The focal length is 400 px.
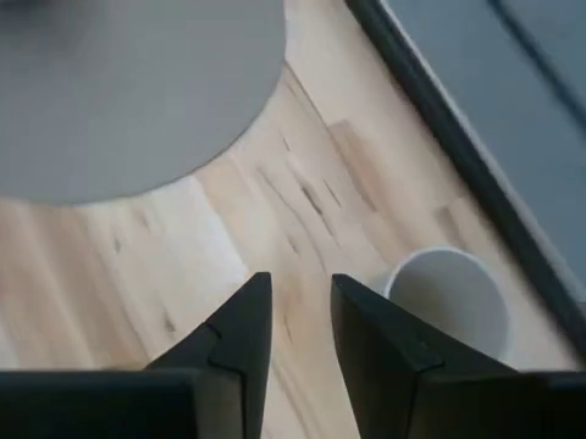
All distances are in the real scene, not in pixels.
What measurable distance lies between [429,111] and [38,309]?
0.383 metres

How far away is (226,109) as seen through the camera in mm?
359

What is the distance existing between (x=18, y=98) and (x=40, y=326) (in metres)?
0.187

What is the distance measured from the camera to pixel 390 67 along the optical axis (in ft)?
1.367

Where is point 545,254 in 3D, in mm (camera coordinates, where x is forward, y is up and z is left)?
(387, -33, -234)

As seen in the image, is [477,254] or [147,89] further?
[477,254]

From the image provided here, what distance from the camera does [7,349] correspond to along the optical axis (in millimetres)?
266

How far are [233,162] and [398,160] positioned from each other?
158mm

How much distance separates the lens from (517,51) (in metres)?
1.866

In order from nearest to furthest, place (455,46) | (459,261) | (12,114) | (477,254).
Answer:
(459,261) → (12,114) → (477,254) → (455,46)

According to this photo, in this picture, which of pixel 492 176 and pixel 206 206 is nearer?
pixel 206 206

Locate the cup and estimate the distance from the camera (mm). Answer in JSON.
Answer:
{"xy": [447, 299], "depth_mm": 274}

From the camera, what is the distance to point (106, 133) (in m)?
0.325

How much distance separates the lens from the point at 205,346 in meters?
0.065

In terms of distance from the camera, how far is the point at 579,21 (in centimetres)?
201.4

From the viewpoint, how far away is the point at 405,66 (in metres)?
0.405

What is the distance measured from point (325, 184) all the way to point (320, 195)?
0.012 m

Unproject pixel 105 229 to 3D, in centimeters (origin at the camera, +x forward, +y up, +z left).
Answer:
(30.5, -0.8, 14.7)
